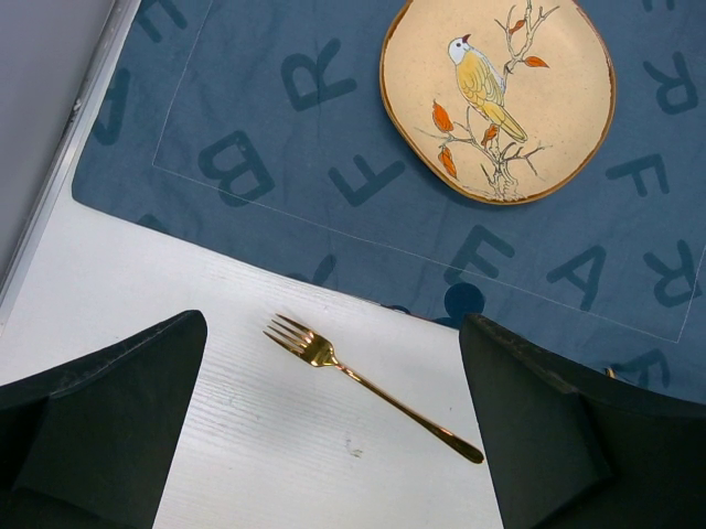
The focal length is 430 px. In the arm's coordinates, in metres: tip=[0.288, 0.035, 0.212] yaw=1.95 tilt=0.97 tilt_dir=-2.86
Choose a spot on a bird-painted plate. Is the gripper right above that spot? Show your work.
Bird-painted plate: pixel (499, 87)
Going straight down, the gripper lands at: (303, 312)
Offset right in the picture ≈ 0.161 m
Offset up in the picture ≈ 0.192 m
Picture right, in the arm's axes = (cos(yaw), sin(yaw)) = (cos(1.95), sin(1.95)) = (-0.370, 0.929)
Picture up, in the arm's axes = (-sin(yaw), cos(yaw)) = (-0.929, -0.370)
Move = offset right × picture right + offset up × picture up = 0.161 × (-0.370, 0.929) + 0.192 × (-0.929, -0.370) = (-0.238, 0.079) m
Target = tip + move = (0.288, 0.035) + (-0.238, 0.079) = (0.050, 0.114) m
Length of the move = √((-0.238)² + 0.079²) = 0.251 m
Lined up (within 0.02 m)? 0.251 ≥ 0.02, so no
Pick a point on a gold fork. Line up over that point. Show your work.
Gold fork: pixel (300, 341)
Going straight down, the gripper lands at: (303, 312)
Offset right in the picture ≈ -0.002 m
Offset up in the picture ≈ -0.023 m
Picture right, in the arm's axes = (cos(yaw), sin(yaw)) = (cos(1.95), sin(1.95)) = (-0.370, 0.929)
Picture up, in the arm's axes = (-sin(yaw), cos(yaw)) = (-0.929, -0.370)
Move = offset right × picture right + offset up × picture up = -0.002 × (-0.370, 0.929) + (-0.023) × (-0.929, -0.370) = (0.022, 0.007) m
Target = tip + move = (0.288, 0.035) + (0.022, 0.007) = (0.310, 0.042) m
Length of the move = √(0.022² + 0.007²) = 0.023 m
Lined up before the move (within 0.02 m)? 0.023 ≥ 0.02, so no
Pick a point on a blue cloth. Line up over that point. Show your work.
Blue cloth: pixel (246, 142)
Going straight down, the gripper lands at: (303, 312)
Offset right in the picture ≈ -0.048 m
Offset up in the picture ≈ 0.134 m
Picture right, in the arm's axes = (cos(yaw), sin(yaw)) = (cos(1.95), sin(1.95)) = (-0.370, 0.929)
Picture up, in the arm's axes = (-sin(yaw), cos(yaw)) = (-0.929, -0.370)
Move = offset right × picture right + offset up × picture up = -0.048 × (-0.370, 0.929) + 0.134 × (-0.929, -0.370) = (-0.107, -0.094) m
Target = tip + move = (0.288, 0.035) + (-0.107, -0.094) = (0.181, -0.059) m
Length of the move = √((-0.107)² + (-0.094)²) = 0.142 m
Lined up before the move (within 0.02 m)? 0.142 ≥ 0.02, so no
